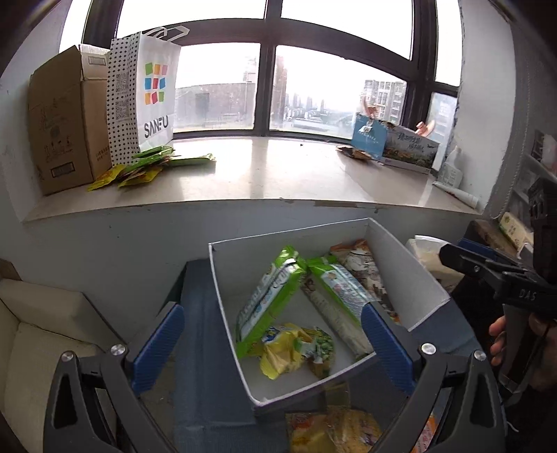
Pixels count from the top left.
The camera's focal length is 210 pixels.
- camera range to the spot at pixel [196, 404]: 20.3 cm
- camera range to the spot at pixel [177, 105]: 66.0 cm
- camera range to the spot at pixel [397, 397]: 21.6 cm
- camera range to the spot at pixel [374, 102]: 75.3 cm
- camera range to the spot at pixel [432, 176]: 71.0 cm
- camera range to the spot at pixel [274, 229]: 39.5 cm
